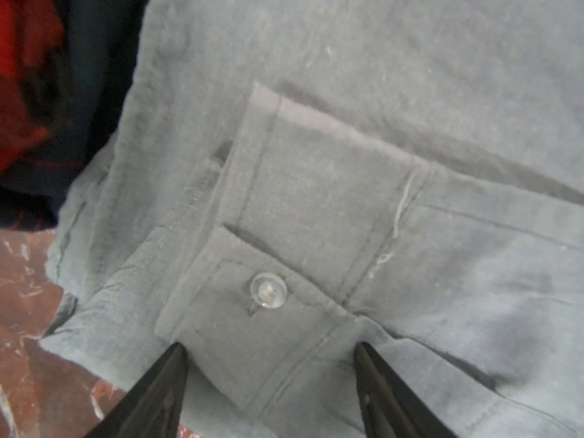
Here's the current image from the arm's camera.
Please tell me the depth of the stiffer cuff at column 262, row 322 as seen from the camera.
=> Roughly 90 mm from the viewpoint.
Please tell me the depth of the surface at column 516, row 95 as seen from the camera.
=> Roughly 94 mm from the viewpoint.
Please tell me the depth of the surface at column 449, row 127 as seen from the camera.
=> Roughly 92 mm from the viewpoint.
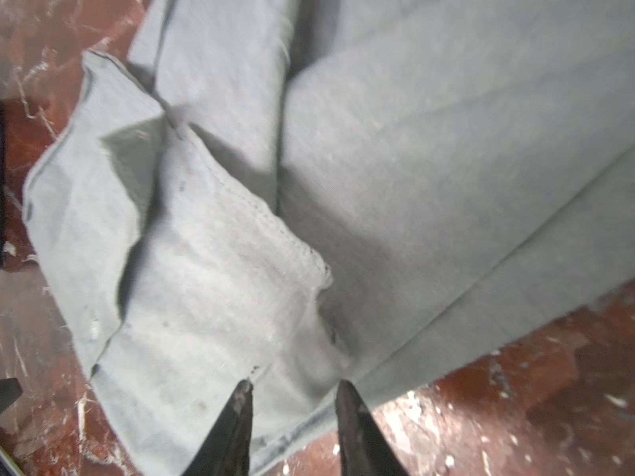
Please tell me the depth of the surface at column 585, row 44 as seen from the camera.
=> Roughly 91 mm from the viewpoint.
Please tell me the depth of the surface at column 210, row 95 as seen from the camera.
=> Roughly 124 mm from the viewpoint.
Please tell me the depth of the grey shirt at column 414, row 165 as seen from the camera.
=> Roughly 105 mm from the viewpoint.
